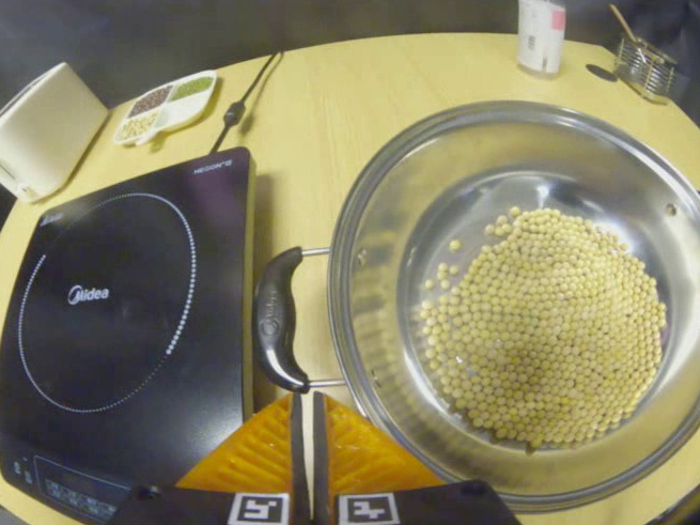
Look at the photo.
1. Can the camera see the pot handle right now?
Yes.
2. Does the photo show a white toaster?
Yes.
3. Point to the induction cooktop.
126,315
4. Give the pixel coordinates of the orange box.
Not in the image.
